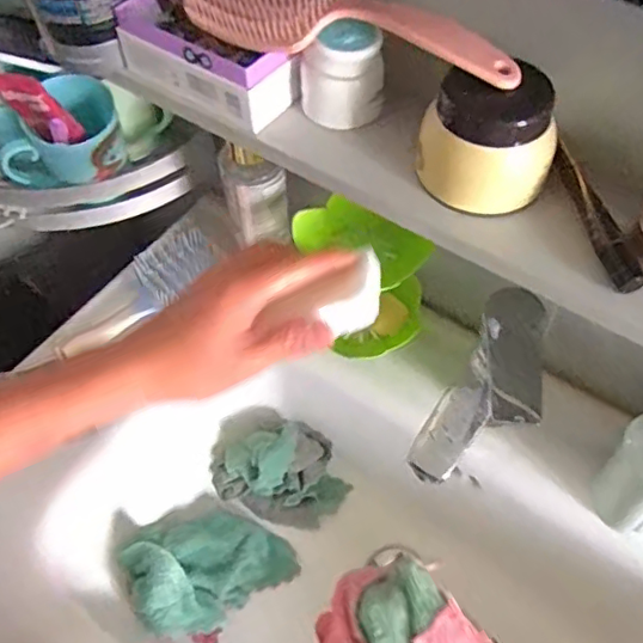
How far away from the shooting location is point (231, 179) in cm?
58.5

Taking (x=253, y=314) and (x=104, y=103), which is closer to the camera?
(x=253, y=314)

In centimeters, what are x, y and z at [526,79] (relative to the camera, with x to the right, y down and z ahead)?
(11.7, -13.8, 37.4)

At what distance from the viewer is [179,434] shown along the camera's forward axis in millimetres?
682

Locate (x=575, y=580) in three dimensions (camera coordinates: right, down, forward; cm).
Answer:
(23.0, 23.4, 61.5)

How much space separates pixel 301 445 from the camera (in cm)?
68.5

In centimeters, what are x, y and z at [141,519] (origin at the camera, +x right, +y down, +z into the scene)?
(-17.2, 18.9, 65.6)

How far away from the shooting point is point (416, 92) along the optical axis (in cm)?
44.8

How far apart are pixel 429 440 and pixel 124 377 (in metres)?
0.230

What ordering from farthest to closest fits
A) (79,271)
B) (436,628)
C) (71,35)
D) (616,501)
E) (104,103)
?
(79,271) → (104,103) → (616,501) → (71,35) → (436,628)

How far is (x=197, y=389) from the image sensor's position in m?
0.412

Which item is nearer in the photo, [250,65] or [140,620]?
[250,65]

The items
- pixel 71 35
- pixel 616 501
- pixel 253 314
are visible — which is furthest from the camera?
pixel 616 501

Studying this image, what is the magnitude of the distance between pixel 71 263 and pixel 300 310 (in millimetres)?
539

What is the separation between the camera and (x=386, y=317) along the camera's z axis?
24.07 inches

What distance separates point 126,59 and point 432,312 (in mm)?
364

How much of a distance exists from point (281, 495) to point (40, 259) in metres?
0.425

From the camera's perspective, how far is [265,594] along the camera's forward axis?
65.6 centimetres

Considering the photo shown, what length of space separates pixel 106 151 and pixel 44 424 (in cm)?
31.0

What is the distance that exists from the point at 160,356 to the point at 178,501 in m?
0.321

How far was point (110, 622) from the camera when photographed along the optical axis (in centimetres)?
57.6

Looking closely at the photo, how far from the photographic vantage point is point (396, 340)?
0.605 m

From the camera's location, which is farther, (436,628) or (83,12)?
(83,12)
